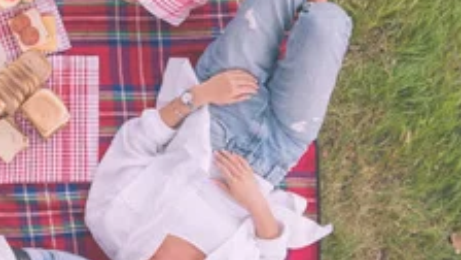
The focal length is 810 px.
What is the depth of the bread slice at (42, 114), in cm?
450.0
